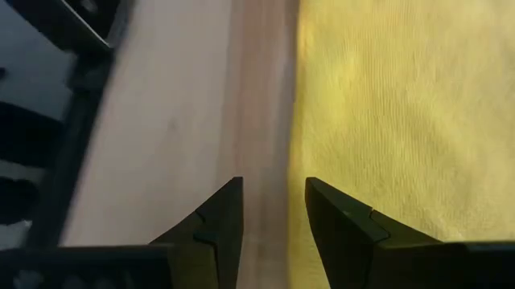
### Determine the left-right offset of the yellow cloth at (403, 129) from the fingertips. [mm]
About 65 mm to the right, I think.

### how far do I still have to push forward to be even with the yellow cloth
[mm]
About 32 mm.

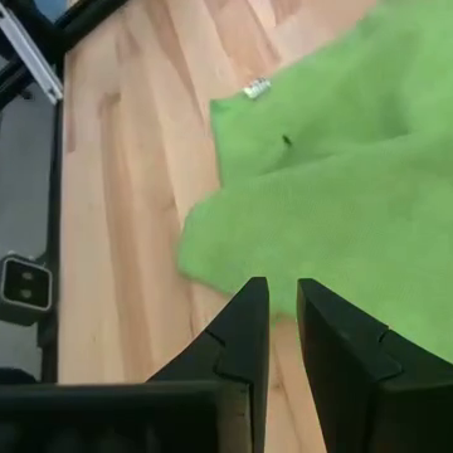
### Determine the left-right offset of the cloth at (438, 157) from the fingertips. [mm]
About 95 mm to the right, I think.

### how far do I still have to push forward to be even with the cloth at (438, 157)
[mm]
About 138 mm.

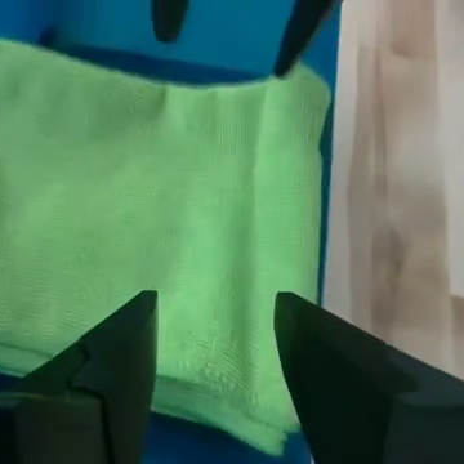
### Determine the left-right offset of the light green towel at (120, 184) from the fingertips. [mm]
About 39 mm to the left, I think.

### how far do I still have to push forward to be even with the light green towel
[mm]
About 97 mm.

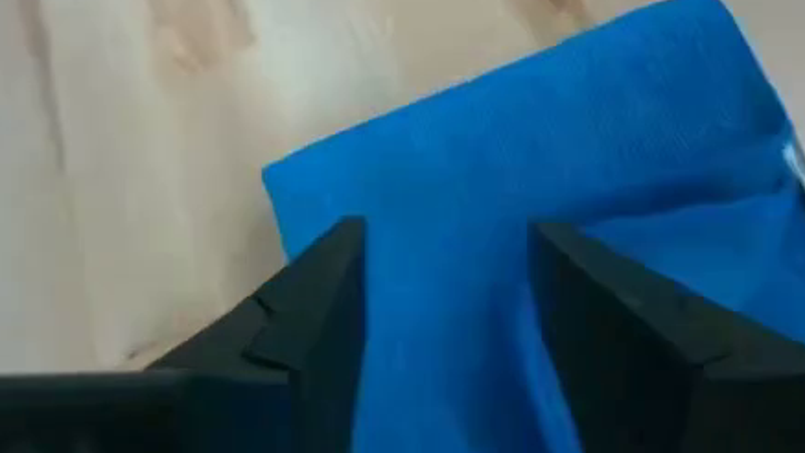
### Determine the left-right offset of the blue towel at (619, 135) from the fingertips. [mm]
About 51 mm to the right, I think.

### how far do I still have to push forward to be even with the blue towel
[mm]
About 66 mm.

